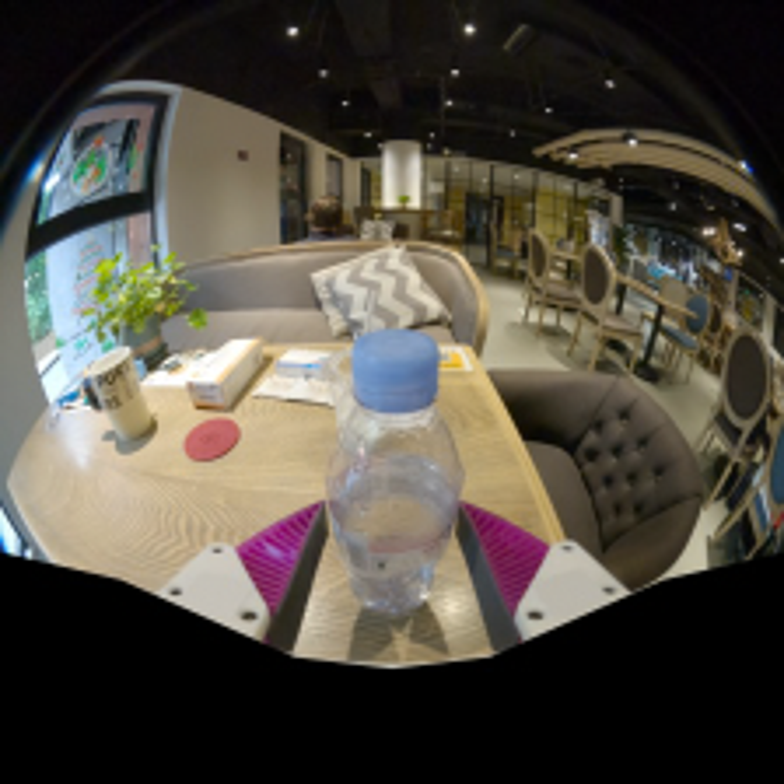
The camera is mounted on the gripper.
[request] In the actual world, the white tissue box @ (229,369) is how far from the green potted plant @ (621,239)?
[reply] 6955 millimetres
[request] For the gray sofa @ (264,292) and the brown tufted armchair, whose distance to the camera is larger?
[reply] the gray sofa
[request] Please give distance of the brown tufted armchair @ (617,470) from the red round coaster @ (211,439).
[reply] 791 millimetres
